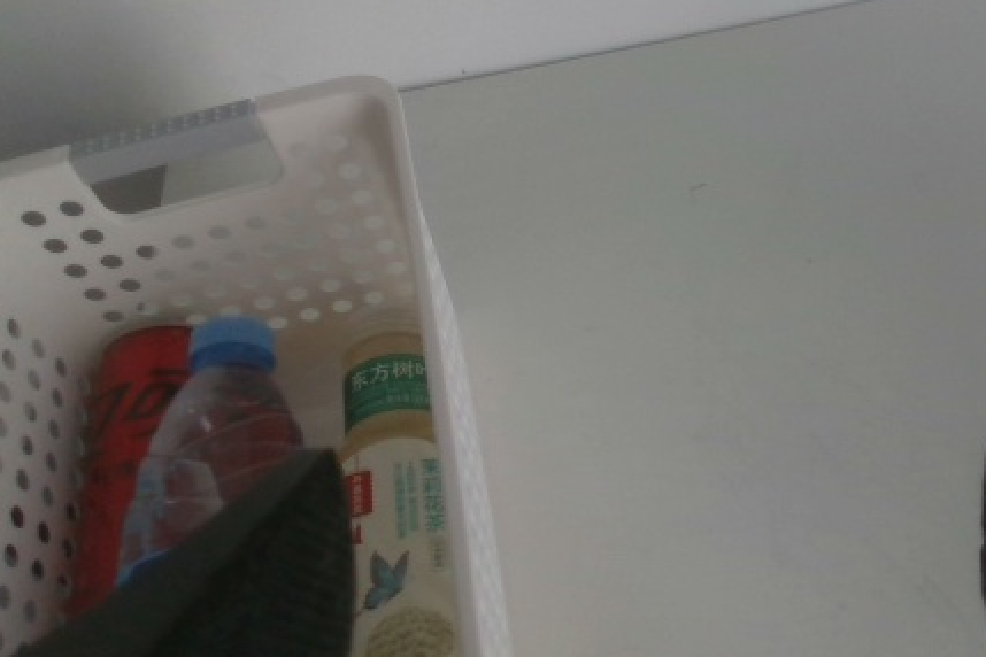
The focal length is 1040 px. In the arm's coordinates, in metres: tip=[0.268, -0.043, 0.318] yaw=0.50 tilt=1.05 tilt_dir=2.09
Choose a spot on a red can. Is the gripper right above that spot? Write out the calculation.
Red can: pixel (134, 393)
Spot straight below the gripper: below the image
Error right in the image ≈ -0.219 m
Error up in the image ≈ 0.169 m
Image right, in the arm's axes = (cos(yaw), sin(yaw)) = (cos(0.50), sin(0.50)) = (0.878, 0.479)
Image up, in the arm's axes = (-sin(yaw), cos(yaw)) = (-0.479, 0.878)
Move = error right * image right + error up * image up = -0.219 * (0.878, 0.479) + 0.169 * (-0.479, 0.878) = (-0.273, 0.043) m
New position = tip + move = (0.268, -0.043) + (-0.273, 0.043) = (-0.005, 0.000) m
Distance to move = sqrt((-0.273)^2 + 0.043^2) = 0.276 m
Lined up (within 0.02 m)? 0.276 >= 0.02, so no
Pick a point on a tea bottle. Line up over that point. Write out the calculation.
Tea bottle: pixel (391, 497)
Spot straight below the gripper: below the image
Error right in the image ≈ -0.111 m
Error up in the image ≈ 0.121 m
Image right, in the arm's axes = (cos(yaw), sin(yaw)) = (cos(0.50), sin(0.50)) = (0.878, 0.479)
Image up, in the arm's axes = (-sin(yaw), cos(yaw)) = (-0.479, 0.878)
Move = error right * image right + error up * image up = -0.111 * (0.878, 0.479) + 0.121 * (-0.479, 0.878) = (-0.155, 0.053) m
New position = tip + move = (0.268, -0.043) + (-0.155, 0.053) = (0.113, 0.010) m
Distance to move = sqrt((-0.155)^2 + 0.053^2) = 0.164 m
Lined up to begin with (within 0.02 m)? 0.164 >= 0.02, so no
